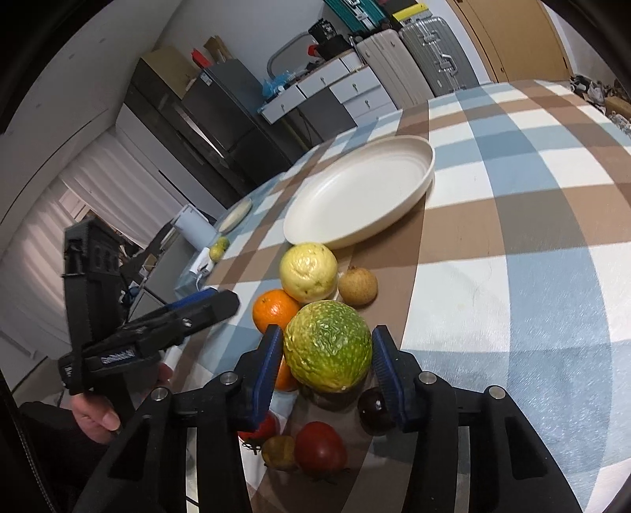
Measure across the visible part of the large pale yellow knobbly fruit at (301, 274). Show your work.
Real span ≈ 4.5 cm
Edges: (280, 280), (337, 265)
Span in pixels = √((337 - 280)² + (280 - 265)²) = 59 px
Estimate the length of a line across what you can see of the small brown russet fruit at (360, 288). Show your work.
Real span ≈ 2.9 cm
Edges: (340, 277), (376, 297)
Span in pixels = √((376 - 340)² + (297 - 277)²) = 41 px
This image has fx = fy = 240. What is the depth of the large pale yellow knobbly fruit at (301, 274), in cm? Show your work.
Depth = focal length × real span / span in pixels = 240 × 4.5 / 59 = 18.3 cm
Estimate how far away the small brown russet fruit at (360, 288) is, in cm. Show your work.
Depth = focal length × real span / span in pixels = 240 × 2.9 / 41 = 17.0 cm
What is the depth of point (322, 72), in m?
1.327
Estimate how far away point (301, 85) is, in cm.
143.8
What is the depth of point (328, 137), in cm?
222.4
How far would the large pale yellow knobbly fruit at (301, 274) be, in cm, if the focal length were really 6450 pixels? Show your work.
Depth = focal length × real span / span in pixels = 6450 × 4.5 / 59 = 491.9 cm
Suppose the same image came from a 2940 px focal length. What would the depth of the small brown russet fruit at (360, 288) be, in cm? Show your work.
Depth = focal length × real span / span in pixels = 2940 × 2.9 / 41 = 208.0 cm
